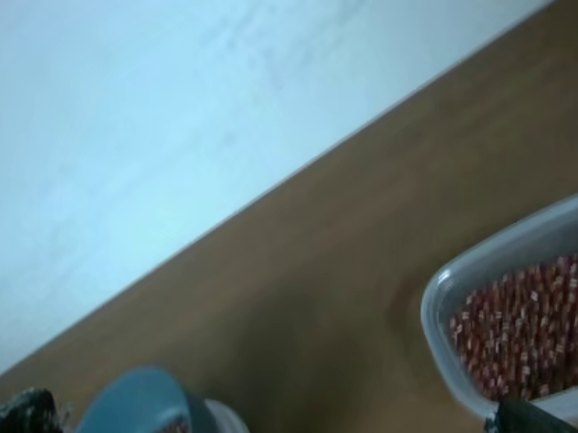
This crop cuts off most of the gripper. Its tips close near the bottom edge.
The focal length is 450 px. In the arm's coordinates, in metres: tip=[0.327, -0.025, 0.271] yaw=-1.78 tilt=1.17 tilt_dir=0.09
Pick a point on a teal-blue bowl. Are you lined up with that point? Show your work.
Teal-blue bowl: at (145, 401)
Going straight down, the gripper lands: below the image
Offset right in the image ≈ -0.310 m
Offset up in the image ≈ 0.117 m
Image right, in the arm's axes = (cos(yaw), sin(yaw)) = (cos(-1.78), sin(-1.78)) = (-0.208, -0.978)
Image up, in the arm's axes = (-sin(yaw), cos(yaw)) = (0.978, -0.208)
Move = offset right × image right + offset up × image up = -0.310 × (-0.208, -0.978) + 0.117 × (0.978, -0.208) = (0.179, 0.279) m
Goal = tip + move = (0.327, -0.025) + (0.179, 0.279) = (0.506, 0.254) m
Length of the move = √(0.179² + 0.279²) = 0.331 m
Lined up (within 0.02 m)? 0.331 ≥ 0.02, so no
